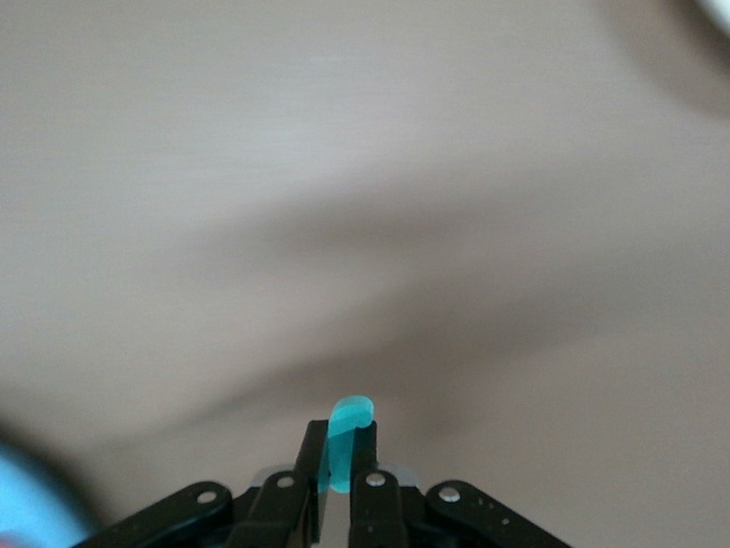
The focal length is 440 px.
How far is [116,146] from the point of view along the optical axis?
19.4cm

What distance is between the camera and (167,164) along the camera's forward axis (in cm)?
19.7

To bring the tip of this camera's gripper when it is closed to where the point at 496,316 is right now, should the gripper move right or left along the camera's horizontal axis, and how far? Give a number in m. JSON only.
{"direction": "right", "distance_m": 0.074}

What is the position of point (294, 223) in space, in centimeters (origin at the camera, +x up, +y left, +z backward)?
(2.6, 3.4, -20.6)

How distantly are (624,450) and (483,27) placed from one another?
228 millimetres

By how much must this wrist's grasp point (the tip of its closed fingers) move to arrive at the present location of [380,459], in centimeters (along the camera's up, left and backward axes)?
(-3.3, -1.7, -6.9)

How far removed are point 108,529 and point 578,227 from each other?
21.4cm

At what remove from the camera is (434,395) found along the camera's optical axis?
22.7cm

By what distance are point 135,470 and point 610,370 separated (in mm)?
252

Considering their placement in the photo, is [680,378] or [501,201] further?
[680,378]

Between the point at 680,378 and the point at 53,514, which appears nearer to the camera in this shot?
the point at 53,514

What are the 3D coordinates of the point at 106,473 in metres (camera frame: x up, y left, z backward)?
(-0.100, 0.134, -0.225)

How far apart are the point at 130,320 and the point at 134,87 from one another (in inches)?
4.16

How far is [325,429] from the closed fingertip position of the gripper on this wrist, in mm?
17

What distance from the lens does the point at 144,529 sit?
9.7 centimetres

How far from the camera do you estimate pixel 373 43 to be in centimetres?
19.2

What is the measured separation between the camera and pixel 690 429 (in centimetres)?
24.0

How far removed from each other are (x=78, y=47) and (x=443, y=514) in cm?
22.4

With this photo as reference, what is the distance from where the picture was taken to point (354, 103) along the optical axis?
19.7 cm

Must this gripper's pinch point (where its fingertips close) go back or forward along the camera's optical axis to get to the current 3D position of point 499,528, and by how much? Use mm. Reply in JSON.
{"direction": "back", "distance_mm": 68}

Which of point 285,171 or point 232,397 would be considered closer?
point 285,171

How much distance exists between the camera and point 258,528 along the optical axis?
0.091 metres

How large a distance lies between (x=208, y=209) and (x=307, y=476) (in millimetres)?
131

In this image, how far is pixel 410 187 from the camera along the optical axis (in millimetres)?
206

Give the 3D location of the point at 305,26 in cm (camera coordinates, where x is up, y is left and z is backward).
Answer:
(10.9, 2.7, -18.9)
